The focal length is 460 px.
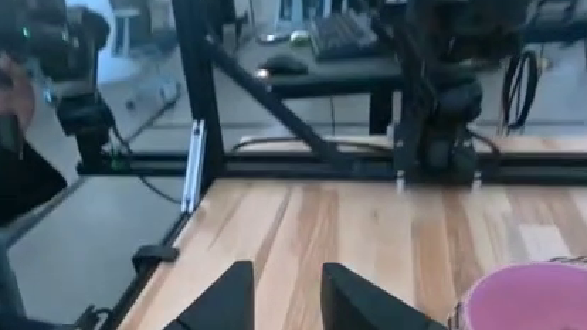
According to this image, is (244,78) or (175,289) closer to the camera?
(175,289)

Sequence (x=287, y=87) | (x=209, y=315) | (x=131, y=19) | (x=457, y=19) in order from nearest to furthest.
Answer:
(x=209, y=315), (x=457, y=19), (x=287, y=87), (x=131, y=19)

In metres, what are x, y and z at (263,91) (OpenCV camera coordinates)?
(-0.052, -0.119, 0.762)

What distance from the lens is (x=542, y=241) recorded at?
1.958 ft

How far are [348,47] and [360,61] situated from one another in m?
0.071

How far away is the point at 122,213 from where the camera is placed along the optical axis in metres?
0.803

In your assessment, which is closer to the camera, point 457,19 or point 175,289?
point 457,19

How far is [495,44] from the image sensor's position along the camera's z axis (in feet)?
1.685

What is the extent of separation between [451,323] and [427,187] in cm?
29.7

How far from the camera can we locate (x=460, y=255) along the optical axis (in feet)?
1.906

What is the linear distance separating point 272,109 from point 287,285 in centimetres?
32.1

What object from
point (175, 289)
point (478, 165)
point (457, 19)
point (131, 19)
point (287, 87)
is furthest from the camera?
point (131, 19)

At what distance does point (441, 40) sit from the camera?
0.523m

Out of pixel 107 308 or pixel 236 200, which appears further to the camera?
pixel 236 200

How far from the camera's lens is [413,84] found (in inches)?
26.85

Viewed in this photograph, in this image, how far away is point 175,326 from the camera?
0.228 feet

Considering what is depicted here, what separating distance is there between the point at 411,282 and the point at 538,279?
0.458 feet

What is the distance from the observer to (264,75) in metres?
1.137

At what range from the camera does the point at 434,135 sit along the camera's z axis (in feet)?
2.372

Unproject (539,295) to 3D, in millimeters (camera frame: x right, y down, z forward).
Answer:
(225, 121, 438)

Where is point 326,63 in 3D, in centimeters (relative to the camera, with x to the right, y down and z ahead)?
(8.0, -25.4, 119.5)

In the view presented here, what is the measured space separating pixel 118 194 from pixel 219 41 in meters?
0.354

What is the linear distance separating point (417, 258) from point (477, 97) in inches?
10.14
